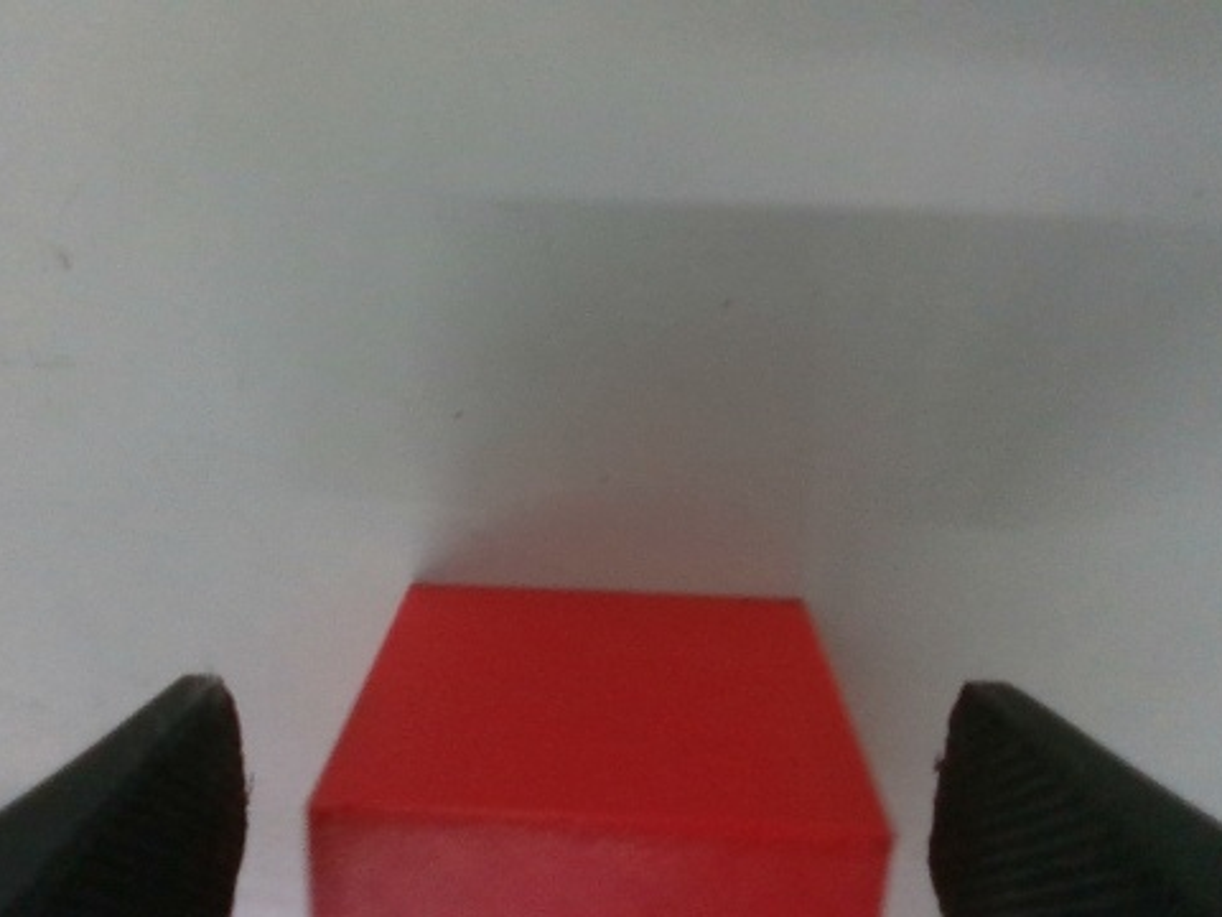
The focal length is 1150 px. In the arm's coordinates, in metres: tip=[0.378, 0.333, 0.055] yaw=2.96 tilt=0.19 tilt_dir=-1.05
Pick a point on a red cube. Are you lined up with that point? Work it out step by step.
Red cube: at (599, 750)
Where the gripper would land: (589, 763)
Gap right in the image: about 0.001 m
Gap up in the image: about 0.001 m
Image right, in the arm's axes = (cos(yaw), sin(yaw)) = (cos(2.96), sin(2.96)) = (-0.984, 0.181)
Image up, in the arm's axes = (-sin(yaw), cos(yaw)) = (-0.181, -0.984)
Move = gap right * image right + gap up * image up = 0.001 * (-0.984, 0.181) + 0.001 * (-0.181, -0.984) = (-0.001, -0.001) m
Goal = tip + move = (0.378, 0.333) + (-0.001, -0.001) = (0.377, 0.332) m
Distance to move = sqrt((-0.001)^2 + (-0.001)^2) = 0.001 m
Lined up (within 0.02 m)? 0.001 < 0.02, so yes
